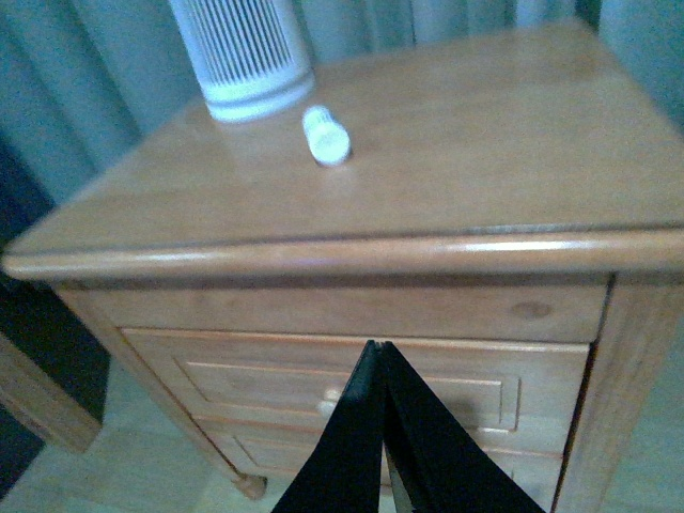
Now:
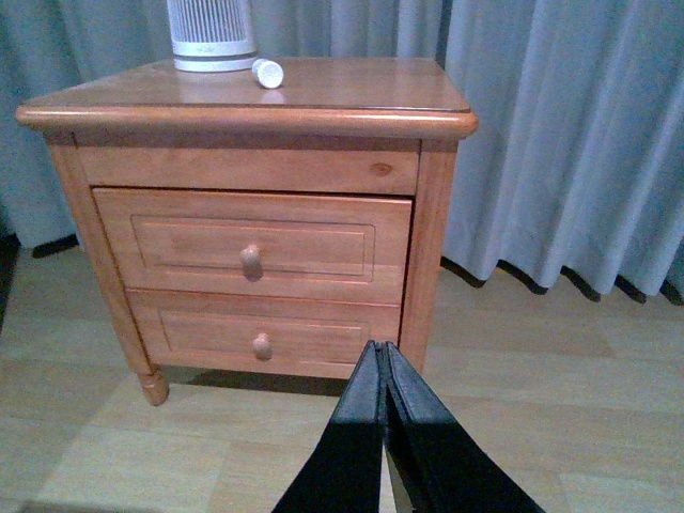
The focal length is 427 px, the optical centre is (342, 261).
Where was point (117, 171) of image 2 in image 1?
[141, 314]
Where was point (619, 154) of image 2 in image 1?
out of view
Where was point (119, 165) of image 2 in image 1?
[141, 308]
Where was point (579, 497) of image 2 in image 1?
out of view
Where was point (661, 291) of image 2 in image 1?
out of view
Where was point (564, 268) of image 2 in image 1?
out of view
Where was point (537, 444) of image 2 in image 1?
out of view
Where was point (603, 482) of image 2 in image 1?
out of view
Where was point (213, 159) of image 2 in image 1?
[257, 301]
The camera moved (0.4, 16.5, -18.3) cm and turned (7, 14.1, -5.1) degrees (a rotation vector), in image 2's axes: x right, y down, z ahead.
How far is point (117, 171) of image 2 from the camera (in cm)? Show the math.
In image 1: (141, 314)
Lens distortion: small
Without the rotation = (141, 314) rotated by (-7, -14.1, 5.1) degrees = (-22, 355)
Shift in y = 355 − 171 = 184 px
Pixels from centre = 355 − 261 = 94 px
Depth = (focal length × move down − pixels from centre × move ahead) / shift = (427 × 16.5 − 94 × (-18.3)) / 184 = (7045.5 − (-1720.2)) / 184 = 8765.7 / 184 = 47.6 cm
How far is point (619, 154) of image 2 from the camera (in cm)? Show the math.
In image 1: out of view, so can't triangulate
Depth ≈ 83.5 cm
